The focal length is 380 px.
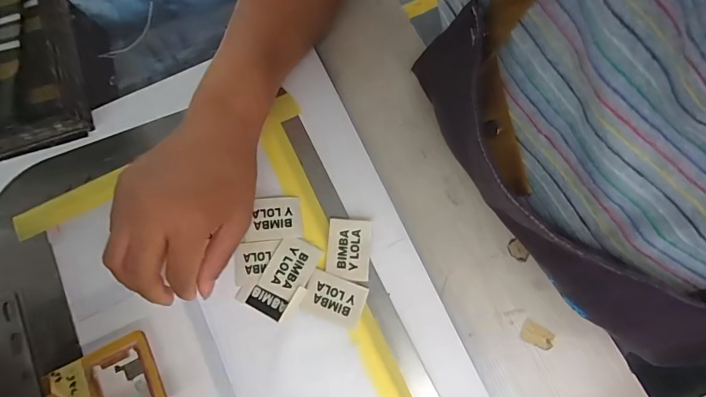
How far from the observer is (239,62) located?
0.937 feet

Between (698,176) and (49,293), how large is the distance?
1.496 ft

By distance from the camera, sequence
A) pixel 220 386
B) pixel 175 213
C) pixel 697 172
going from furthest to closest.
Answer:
pixel 220 386
pixel 175 213
pixel 697 172

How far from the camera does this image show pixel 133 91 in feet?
1.183

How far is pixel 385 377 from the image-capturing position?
11.56 inches

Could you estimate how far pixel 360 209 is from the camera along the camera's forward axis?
32.1cm

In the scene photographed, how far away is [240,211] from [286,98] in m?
0.128

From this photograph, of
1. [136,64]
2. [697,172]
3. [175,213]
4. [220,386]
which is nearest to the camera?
[697,172]

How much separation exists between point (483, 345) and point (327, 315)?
131 millimetres

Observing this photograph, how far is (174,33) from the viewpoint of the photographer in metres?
0.369

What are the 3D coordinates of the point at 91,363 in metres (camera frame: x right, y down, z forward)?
(-0.194, 0.123, 0.283)

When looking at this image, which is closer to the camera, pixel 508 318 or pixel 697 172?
pixel 697 172

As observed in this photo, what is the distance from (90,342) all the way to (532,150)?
0.363m

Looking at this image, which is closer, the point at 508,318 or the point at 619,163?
the point at 619,163

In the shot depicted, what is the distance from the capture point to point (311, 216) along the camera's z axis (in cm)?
31.7

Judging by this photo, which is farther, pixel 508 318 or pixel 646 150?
pixel 508 318

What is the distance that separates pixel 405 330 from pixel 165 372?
0.630ft

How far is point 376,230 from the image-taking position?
31.5 cm

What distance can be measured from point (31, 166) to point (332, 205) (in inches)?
10.86

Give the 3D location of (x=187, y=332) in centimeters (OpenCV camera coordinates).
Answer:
(-13.2, 10.7, 30.5)

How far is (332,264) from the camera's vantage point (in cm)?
31.0

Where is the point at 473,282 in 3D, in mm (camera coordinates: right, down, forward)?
(103, 72, 325)

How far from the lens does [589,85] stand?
0.642ft
